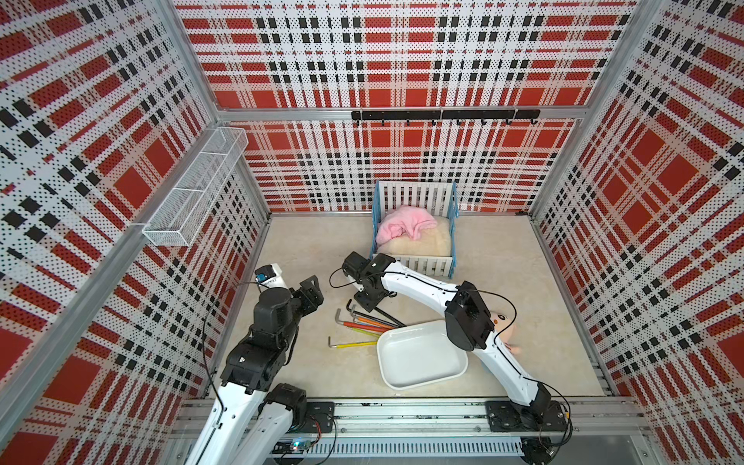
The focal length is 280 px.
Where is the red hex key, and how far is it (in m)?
(338, 311), 0.942 m
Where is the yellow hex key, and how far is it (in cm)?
(363, 343), 87.4 cm
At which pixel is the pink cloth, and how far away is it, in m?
(408, 222), 0.983 m
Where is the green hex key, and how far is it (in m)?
(355, 329), 0.909 m
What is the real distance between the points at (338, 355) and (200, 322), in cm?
42.7
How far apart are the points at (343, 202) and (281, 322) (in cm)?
80.8
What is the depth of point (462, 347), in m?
0.61
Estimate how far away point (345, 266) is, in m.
0.78
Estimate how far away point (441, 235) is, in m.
1.04
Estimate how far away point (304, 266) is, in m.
1.07
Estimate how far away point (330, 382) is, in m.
0.81
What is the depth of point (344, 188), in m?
1.21
